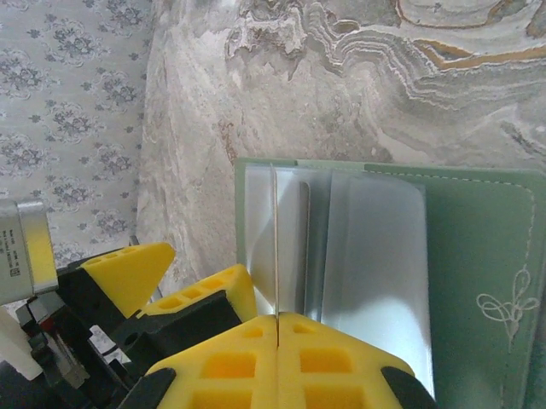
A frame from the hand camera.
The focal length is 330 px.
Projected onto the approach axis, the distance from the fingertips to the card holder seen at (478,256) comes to 6 mm.
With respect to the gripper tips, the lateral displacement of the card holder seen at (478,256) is 55 mm right.
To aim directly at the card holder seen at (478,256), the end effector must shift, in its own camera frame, up.
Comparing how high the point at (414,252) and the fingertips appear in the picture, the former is higher.
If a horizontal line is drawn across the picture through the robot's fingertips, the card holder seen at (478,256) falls above it.
